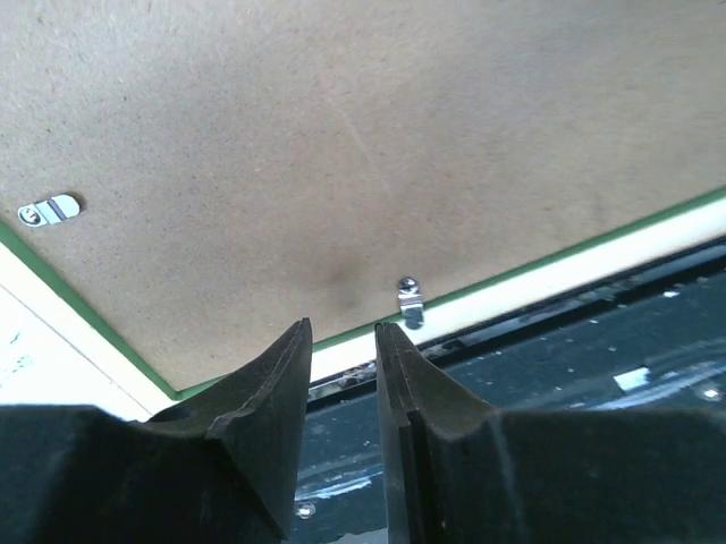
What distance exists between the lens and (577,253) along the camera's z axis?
16.0 centimetres

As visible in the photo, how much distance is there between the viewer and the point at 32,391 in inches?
8.37

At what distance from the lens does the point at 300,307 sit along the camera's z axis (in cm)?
17.1

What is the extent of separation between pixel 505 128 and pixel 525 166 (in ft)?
0.049

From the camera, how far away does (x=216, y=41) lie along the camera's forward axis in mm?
119

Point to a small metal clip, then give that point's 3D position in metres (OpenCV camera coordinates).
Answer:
(410, 300), at (0.017, 0.009, 0.167)

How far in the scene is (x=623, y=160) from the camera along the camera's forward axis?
0.143 meters

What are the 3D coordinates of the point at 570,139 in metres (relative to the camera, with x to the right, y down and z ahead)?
(0.064, -0.043, 0.138)

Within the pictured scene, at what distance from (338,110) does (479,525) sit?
11.8cm

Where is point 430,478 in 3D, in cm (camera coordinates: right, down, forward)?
(0.8, 2.4, 5.2)

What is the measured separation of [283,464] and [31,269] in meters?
0.123

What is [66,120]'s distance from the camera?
5.06 inches

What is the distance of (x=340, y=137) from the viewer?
13.5cm

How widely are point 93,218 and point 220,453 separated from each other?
125 millimetres

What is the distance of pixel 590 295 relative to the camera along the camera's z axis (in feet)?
0.663

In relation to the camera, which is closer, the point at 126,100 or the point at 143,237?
the point at 126,100

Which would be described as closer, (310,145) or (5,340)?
(310,145)

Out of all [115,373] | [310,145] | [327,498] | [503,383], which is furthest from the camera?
[327,498]
